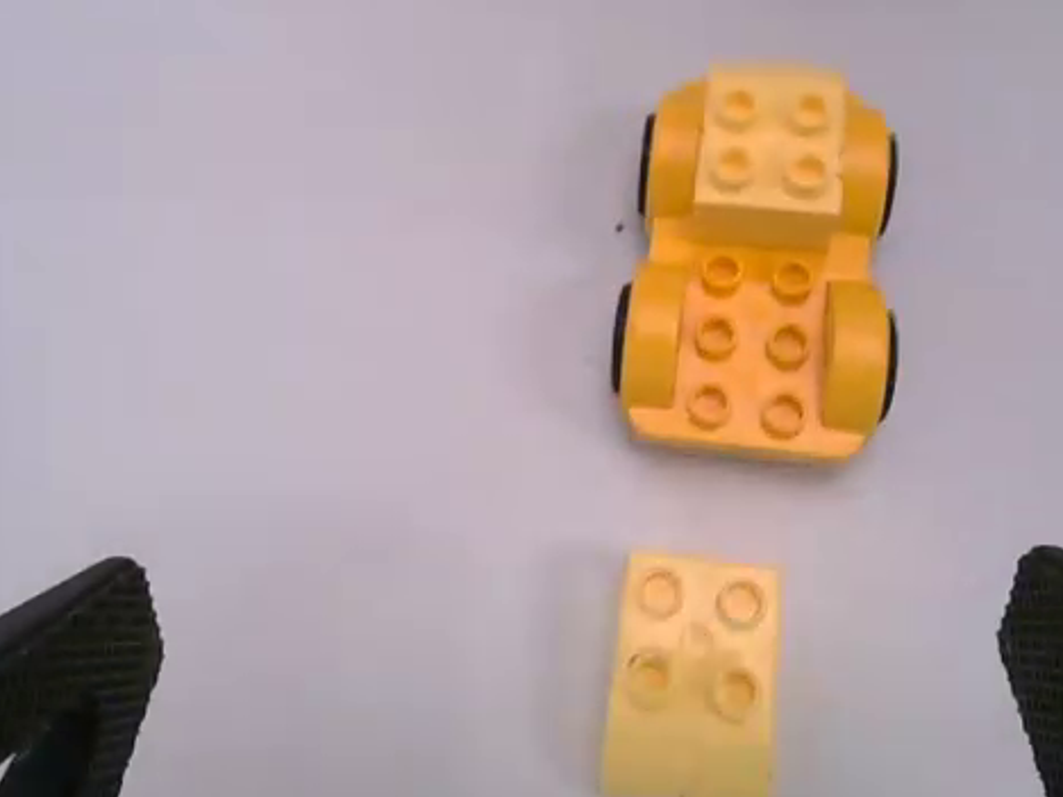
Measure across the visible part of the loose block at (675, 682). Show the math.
Physical size ≈ 3.1 cm
Edge pixels: (612, 674), (774, 695)
Size in pixels = √((774 − 612)² + (695 − 674)²) = 163 px
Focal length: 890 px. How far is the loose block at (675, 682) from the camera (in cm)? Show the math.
Depth = focal length × physical size ÷ size in pixels = 890 × 3.1 ÷ 163 = 16.9 cm
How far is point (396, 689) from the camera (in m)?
0.193
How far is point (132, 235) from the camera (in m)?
0.249
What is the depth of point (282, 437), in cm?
22.0
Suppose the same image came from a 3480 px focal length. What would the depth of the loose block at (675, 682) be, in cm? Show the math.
Depth = focal length × physical size ÷ size in pixels = 3480 × 3.1 ÷ 163 = 66.2 cm
